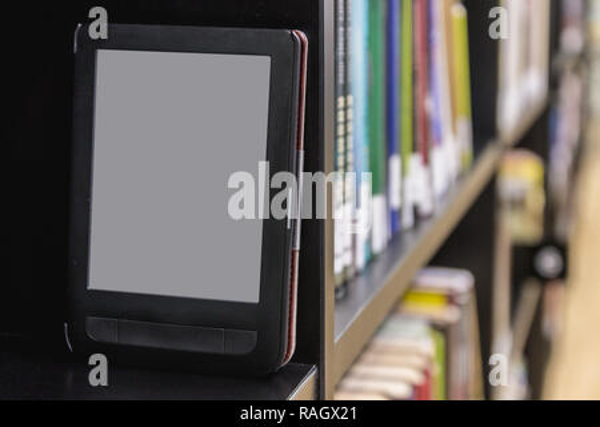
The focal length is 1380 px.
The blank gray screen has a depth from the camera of 0.701 m.
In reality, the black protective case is 0.115 m wide.
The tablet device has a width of 0.114 m.
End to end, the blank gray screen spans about 0.122 m.
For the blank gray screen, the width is 0.081 m.
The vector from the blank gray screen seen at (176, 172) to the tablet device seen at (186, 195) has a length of 0.012 m.
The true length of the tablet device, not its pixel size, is 0.170 m.
